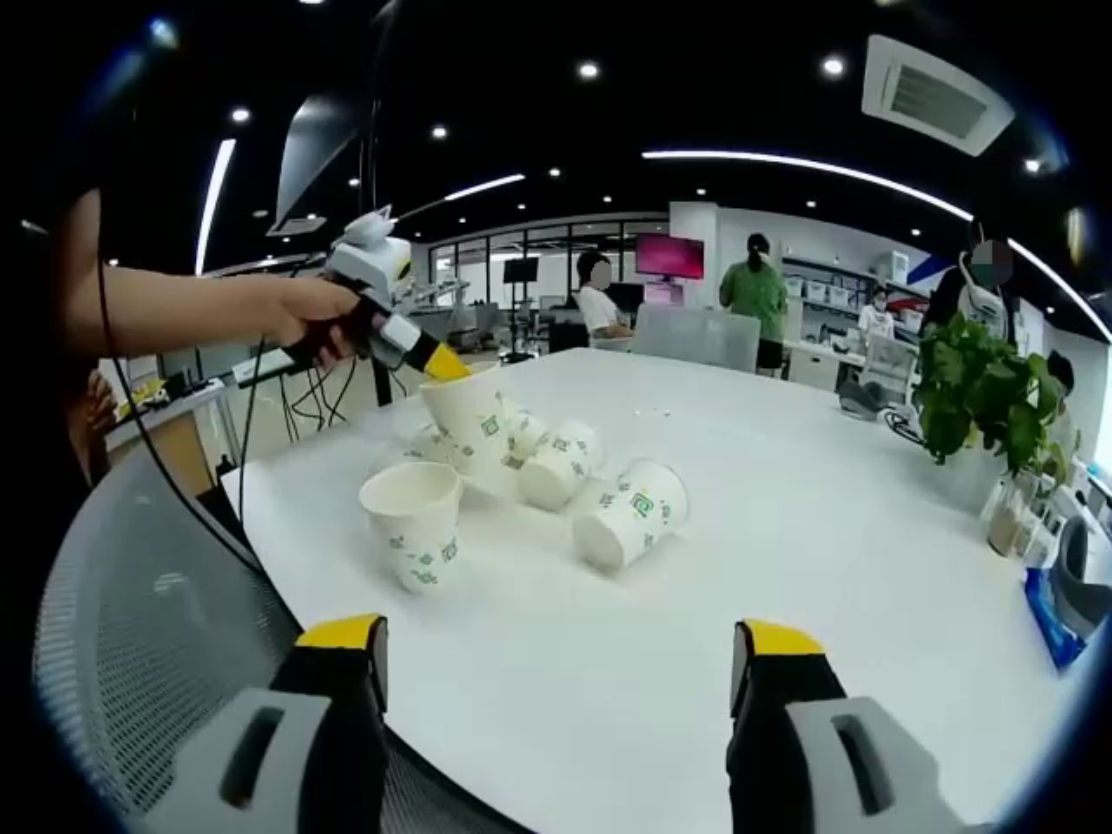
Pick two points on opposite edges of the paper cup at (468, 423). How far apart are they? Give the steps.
True size ≈ 5.5 cm
Edge pixels: (443, 432), (503, 411)
Size in the image = √((503 - 443)² + (432 - 411)²) = 64 px
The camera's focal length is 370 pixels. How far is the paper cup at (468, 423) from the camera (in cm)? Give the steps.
Depth = focal length × true size / size in the image = 370 × 5.5 / 64 = 31.8 cm
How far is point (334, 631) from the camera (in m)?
0.083
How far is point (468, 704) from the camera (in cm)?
17.0
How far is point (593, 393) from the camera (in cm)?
75.7
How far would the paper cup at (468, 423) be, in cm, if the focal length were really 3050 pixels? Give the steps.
Depth = focal length × true size / size in the image = 3050 × 5.5 / 64 = 262.1 cm
